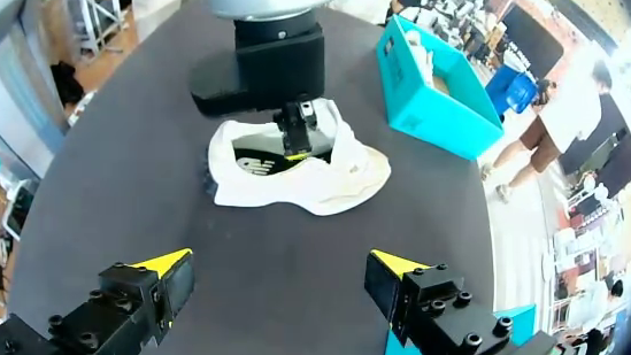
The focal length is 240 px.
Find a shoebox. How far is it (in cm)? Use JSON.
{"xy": [453, 116], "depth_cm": 42.1}
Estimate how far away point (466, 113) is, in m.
0.401
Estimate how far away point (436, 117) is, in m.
0.439
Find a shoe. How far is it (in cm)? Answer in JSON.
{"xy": [343, 174], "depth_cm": 32.4}
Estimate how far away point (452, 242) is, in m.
0.388
